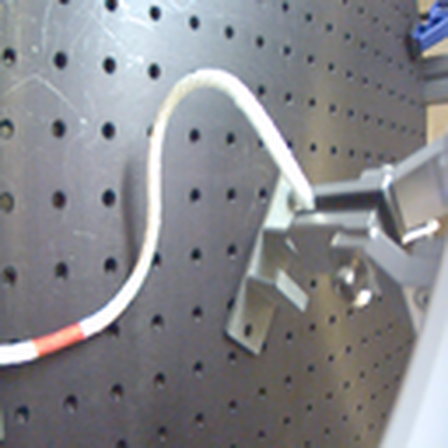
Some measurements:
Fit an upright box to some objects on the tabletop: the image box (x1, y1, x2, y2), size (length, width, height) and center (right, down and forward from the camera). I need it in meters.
metal bracket: [228, 178, 308, 354], [0.081, 0.030, 0.028], [0.034, 0.020, 0.218] m

